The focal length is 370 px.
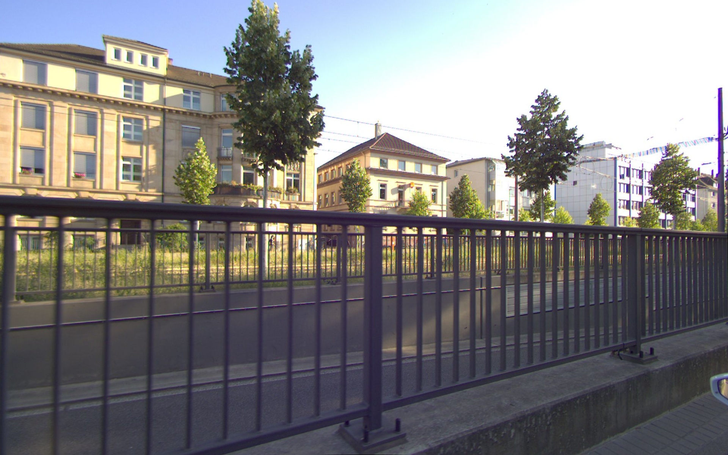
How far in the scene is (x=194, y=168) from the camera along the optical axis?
20146mm

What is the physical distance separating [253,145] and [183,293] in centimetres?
344

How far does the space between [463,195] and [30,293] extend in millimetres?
27613

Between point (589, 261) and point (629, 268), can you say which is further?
point (629, 268)

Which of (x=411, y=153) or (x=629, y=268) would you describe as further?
(x=411, y=153)

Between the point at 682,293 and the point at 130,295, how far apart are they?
6.92 metres

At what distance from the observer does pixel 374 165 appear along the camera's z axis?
4813cm

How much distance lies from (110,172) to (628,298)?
41.0 metres

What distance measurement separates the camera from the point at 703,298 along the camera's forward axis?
12.6ft

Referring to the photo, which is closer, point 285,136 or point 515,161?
point 285,136

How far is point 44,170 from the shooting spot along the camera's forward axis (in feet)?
105

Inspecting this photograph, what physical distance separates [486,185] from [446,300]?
5321cm

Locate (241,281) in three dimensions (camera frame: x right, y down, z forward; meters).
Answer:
(-2.34, 0.93, 6.98)

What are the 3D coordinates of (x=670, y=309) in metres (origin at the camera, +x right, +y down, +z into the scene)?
(2.79, 0.70, 3.43)

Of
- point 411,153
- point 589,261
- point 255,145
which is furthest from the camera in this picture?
point 411,153

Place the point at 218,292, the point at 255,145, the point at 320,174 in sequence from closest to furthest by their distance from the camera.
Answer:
the point at 218,292, the point at 255,145, the point at 320,174

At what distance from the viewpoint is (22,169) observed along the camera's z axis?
3144 centimetres

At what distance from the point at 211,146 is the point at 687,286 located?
134 ft

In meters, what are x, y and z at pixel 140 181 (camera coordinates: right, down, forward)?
(-21.62, -4.43, 35.59)

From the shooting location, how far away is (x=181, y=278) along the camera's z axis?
7357mm

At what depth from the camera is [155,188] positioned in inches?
1423

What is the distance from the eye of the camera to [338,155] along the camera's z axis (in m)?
61.0

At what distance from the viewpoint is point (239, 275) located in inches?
284
